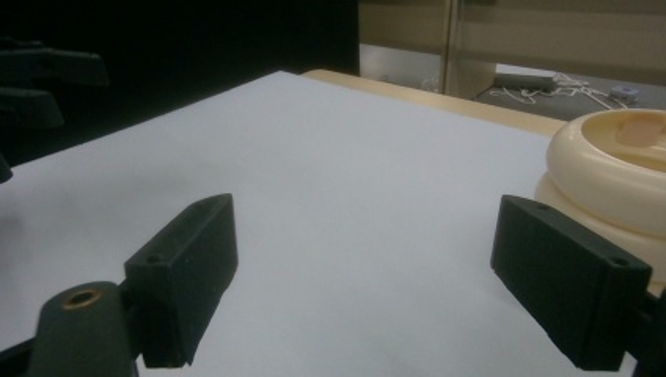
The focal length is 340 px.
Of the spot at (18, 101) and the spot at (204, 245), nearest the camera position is the spot at (204, 245).
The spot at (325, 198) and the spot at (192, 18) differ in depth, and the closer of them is the spot at (325, 198).
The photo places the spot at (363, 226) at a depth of 30.1 centimeters.
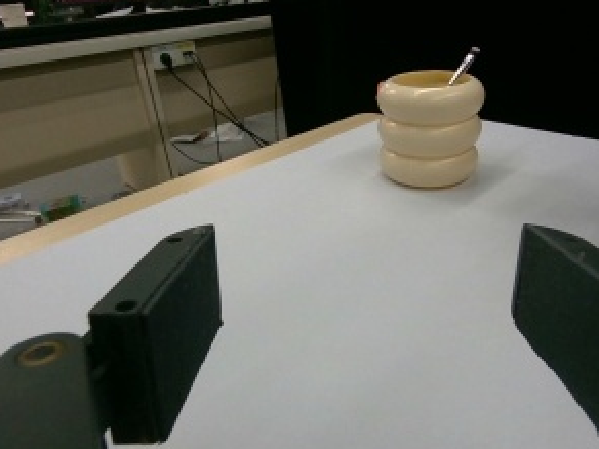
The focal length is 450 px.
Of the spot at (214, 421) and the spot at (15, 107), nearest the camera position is the spot at (214, 421).
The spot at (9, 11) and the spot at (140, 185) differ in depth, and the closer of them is the spot at (9, 11).
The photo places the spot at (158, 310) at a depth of 7.2 centimeters.
